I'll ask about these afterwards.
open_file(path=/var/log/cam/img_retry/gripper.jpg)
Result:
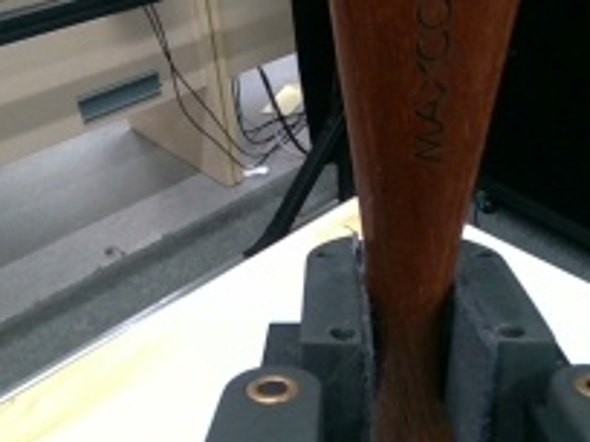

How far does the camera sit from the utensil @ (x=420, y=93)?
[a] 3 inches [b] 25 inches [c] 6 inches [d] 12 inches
a
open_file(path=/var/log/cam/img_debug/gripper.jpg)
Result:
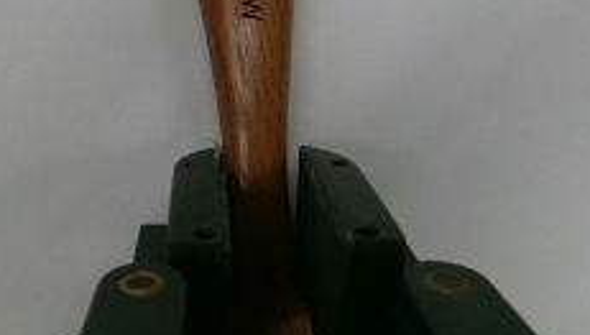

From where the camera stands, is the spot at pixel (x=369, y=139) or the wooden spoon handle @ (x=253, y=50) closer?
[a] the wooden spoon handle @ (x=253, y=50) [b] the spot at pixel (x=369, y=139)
a
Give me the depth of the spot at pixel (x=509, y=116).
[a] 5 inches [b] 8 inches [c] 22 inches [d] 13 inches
a
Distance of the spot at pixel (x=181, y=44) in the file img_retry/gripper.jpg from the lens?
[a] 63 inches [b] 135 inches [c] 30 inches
a
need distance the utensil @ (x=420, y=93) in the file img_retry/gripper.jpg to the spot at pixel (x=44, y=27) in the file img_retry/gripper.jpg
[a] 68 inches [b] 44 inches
b
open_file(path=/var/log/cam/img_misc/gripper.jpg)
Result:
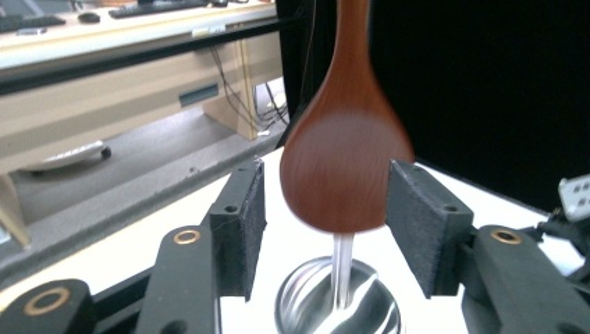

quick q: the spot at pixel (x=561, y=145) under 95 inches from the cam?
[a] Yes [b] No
a
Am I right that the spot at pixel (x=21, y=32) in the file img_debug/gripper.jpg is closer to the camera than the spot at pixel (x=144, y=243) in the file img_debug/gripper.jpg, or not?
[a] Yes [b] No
b
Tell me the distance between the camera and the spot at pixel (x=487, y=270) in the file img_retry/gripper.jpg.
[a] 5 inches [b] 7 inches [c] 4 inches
c
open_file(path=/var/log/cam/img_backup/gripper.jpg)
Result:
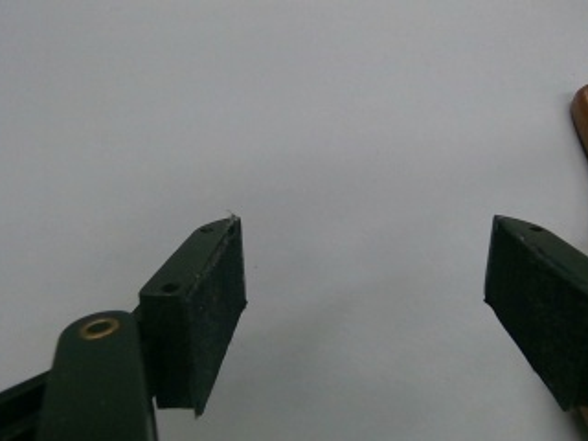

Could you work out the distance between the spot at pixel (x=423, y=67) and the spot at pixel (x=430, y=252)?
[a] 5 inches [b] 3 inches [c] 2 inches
a
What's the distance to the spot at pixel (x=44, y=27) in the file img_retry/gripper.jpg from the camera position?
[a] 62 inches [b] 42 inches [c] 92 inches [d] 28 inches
b
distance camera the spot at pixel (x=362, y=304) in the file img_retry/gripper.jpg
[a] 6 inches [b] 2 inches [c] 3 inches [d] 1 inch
c
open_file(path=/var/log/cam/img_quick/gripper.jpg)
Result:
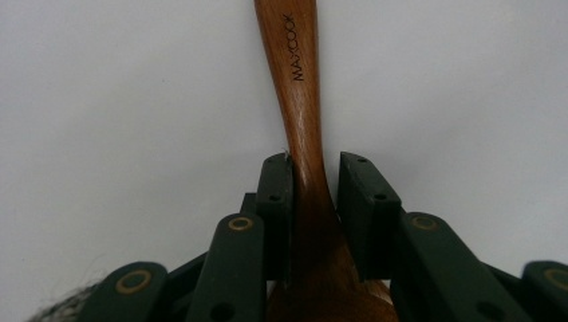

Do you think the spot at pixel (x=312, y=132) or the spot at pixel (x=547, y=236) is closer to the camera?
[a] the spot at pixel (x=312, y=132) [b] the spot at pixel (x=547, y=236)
a
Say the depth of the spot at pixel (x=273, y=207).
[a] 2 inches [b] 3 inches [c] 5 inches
b
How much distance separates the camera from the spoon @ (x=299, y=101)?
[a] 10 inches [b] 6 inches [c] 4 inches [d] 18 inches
c
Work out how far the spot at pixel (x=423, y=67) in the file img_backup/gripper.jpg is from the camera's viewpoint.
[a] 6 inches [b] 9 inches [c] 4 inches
b
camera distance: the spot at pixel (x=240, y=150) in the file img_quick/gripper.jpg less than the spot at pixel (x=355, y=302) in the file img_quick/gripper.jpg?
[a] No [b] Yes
a
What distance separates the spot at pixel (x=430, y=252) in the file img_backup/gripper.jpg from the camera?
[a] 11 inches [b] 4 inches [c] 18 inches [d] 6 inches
d
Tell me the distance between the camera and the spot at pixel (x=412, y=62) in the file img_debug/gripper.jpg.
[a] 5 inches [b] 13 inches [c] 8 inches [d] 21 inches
a
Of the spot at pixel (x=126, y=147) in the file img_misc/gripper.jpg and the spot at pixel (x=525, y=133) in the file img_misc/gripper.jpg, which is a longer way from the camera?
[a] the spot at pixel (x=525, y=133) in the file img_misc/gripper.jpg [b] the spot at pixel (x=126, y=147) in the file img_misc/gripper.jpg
b
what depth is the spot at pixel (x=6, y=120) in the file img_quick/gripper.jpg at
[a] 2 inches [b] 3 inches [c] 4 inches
c
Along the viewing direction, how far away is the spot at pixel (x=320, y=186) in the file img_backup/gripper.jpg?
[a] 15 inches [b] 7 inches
b
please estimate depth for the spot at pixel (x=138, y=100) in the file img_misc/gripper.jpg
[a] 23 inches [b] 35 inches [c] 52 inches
c
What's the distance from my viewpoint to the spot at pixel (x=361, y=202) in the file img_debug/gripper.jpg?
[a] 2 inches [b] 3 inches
b
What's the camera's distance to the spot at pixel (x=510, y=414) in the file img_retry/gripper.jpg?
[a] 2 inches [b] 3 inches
b
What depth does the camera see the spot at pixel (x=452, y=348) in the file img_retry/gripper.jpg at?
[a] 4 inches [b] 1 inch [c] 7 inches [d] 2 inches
a
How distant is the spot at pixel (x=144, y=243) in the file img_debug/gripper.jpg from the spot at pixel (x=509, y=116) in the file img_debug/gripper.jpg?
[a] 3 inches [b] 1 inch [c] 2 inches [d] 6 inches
a
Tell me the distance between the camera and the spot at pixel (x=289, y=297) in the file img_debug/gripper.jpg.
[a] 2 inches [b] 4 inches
b
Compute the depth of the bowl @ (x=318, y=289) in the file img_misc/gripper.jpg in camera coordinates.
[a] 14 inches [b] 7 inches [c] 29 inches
a
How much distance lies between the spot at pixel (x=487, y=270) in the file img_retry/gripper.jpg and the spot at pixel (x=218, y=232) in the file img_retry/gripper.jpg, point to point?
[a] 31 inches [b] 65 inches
b
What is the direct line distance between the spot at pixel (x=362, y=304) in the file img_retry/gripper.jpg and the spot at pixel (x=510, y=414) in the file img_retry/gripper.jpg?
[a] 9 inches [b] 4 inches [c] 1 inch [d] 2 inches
c
